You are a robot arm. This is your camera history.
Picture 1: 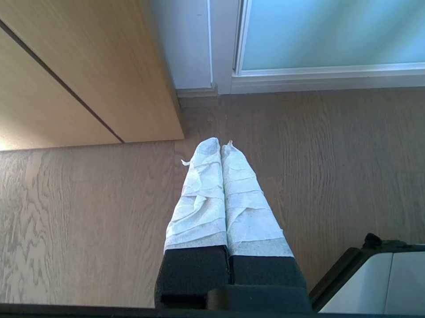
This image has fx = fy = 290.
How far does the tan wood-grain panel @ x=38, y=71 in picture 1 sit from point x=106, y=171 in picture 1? approximately 37 centimeters
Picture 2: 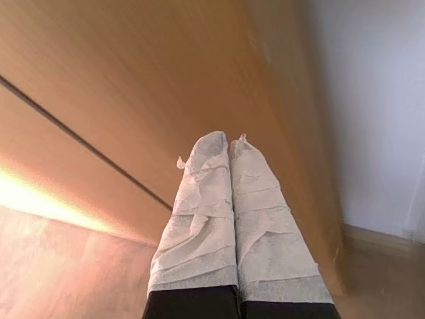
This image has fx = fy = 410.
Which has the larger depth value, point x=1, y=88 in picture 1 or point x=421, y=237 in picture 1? point x=421, y=237 in picture 1
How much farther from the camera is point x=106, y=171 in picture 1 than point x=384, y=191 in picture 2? 19 centimeters
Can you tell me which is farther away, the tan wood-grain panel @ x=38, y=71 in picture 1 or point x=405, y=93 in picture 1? point x=405, y=93 in picture 1
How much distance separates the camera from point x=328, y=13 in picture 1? approximately 55 centimeters
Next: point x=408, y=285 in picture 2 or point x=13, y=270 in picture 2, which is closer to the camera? point x=408, y=285 in picture 2
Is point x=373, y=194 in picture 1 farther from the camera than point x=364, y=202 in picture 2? yes
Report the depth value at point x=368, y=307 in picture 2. approximately 72 centimeters
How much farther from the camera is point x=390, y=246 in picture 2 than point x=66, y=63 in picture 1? 34 centimeters
